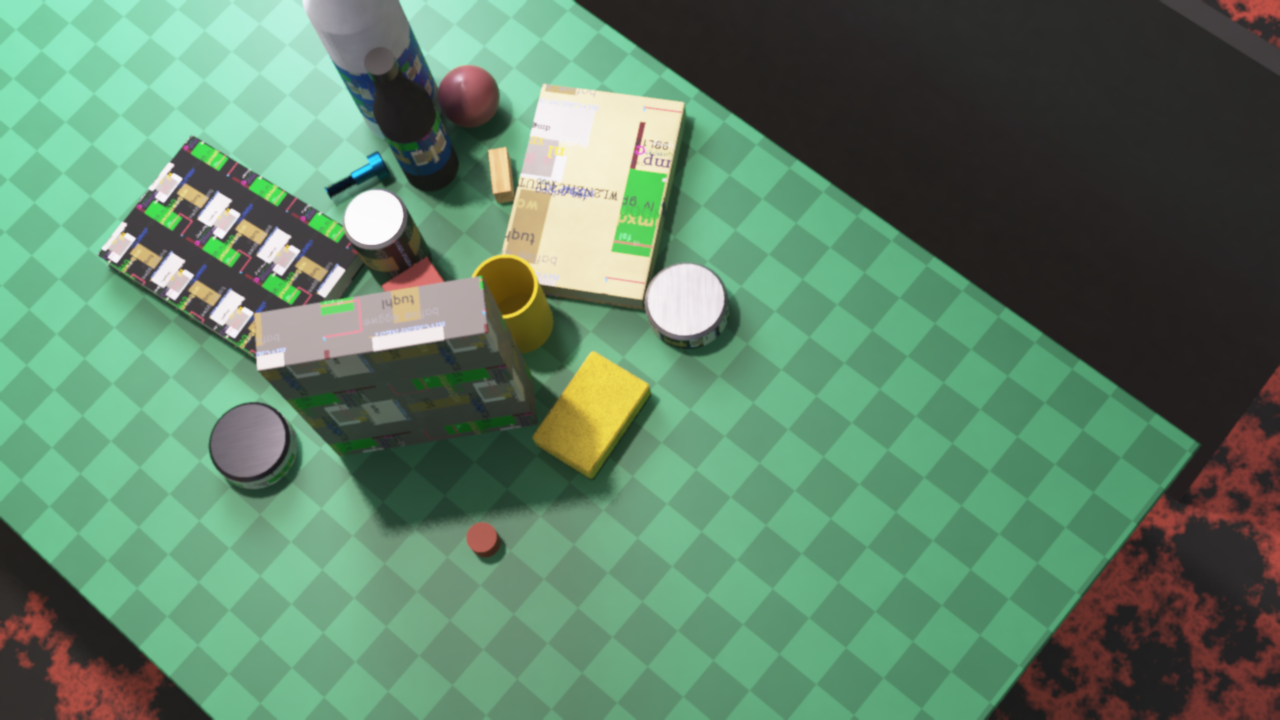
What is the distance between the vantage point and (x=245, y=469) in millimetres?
1740

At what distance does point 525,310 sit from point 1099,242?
25.05 inches

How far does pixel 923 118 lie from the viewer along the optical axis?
192.6 cm

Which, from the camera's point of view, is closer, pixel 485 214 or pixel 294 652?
pixel 294 652

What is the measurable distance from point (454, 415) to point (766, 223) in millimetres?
387

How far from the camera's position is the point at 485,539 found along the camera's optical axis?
1702mm

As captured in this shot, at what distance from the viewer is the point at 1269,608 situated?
2.27 metres

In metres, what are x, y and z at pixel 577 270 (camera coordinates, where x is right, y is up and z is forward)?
(-0.064, 0.092, 1.780)

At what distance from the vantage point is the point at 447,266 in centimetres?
183.0

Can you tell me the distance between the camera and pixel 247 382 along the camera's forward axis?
1.81 meters

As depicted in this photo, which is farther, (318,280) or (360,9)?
(318,280)

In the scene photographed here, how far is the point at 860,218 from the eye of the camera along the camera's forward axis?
1.80 meters

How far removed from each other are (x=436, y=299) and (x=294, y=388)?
164 millimetres

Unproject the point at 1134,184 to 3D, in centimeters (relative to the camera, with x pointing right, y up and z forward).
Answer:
(48.9, 17.3, 170.9)

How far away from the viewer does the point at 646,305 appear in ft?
5.76

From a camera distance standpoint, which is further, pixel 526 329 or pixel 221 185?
pixel 221 185

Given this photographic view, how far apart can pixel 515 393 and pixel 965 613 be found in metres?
0.48

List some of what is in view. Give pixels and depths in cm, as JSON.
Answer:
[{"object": "mug", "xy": [514, 294], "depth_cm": 180.5}, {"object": "can", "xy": [687, 305], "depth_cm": 174.9}]
